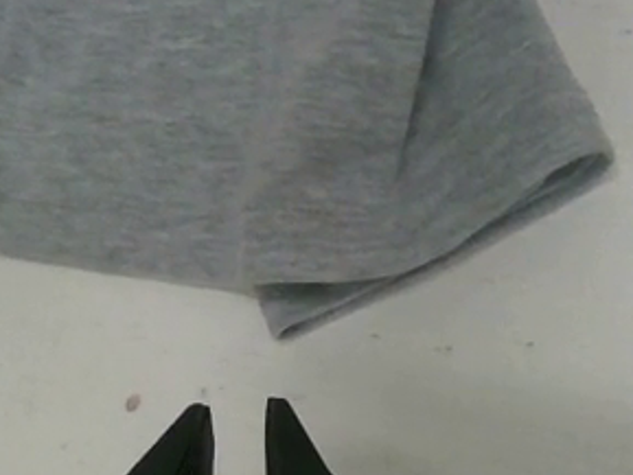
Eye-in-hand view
Input: From the camera, how far is the spot at pixel (296, 5)?
Output: Somewhere near 23.6cm.
Input: Let me know whether the spot at pixel (49, 386) is farther from the camera than 50cm.
Output: no
Input: Say the depth of the spot at pixel (390, 112).
Output: 22.0cm, roughly.
Input: Is the spot at pixel (169, 296) more distant from the camera than 10cm?
Output: yes
Input: Out of the spot at pixel (117, 338) and the spot at pixel (631, 263), which one is the farther away?
Output: I'd go with the spot at pixel (117, 338).
Input: How much distance separates the camera from the spot at pixel (134, 103)?
Output: Approximately 25.6cm.
Input: how far apart the spot at pixel (631, 263) and the spot at pixel (169, 296)
Output: I get 12.3cm.
